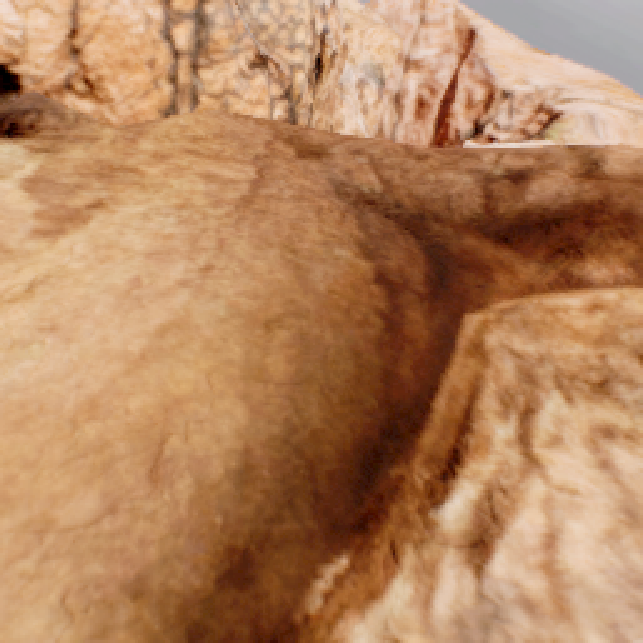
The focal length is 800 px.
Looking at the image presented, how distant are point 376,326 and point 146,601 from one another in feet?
5.89

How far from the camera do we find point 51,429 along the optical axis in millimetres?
2801

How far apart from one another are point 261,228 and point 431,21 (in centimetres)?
5087

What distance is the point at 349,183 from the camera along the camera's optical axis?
5.91 m

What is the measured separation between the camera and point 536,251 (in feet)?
18.4

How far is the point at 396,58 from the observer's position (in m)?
50.6

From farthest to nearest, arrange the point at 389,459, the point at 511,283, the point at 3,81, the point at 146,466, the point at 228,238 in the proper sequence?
the point at 3,81, the point at 511,283, the point at 228,238, the point at 389,459, the point at 146,466

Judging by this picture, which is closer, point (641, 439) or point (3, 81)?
point (641, 439)

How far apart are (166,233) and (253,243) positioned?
44cm

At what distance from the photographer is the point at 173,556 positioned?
263 centimetres

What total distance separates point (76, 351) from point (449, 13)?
171 feet

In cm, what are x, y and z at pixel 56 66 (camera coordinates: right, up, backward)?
(-985, 962, -2858)

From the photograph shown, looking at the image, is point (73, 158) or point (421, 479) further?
point (73, 158)

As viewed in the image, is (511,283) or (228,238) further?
(511,283)

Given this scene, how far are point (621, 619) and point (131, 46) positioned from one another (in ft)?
101

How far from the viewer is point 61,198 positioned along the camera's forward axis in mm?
3753

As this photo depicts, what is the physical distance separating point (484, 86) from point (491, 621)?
44845 millimetres

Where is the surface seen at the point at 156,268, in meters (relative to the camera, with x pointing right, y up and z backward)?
(-0.74, 0.26, -3.56)

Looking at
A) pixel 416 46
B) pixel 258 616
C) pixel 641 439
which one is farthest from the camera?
pixel 416 46

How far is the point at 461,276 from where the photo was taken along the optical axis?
4.81 meters

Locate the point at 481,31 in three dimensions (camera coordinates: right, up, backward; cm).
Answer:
(985, 1809, -4734)

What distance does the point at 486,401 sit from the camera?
12.7 feet

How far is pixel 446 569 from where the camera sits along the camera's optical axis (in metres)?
3.03
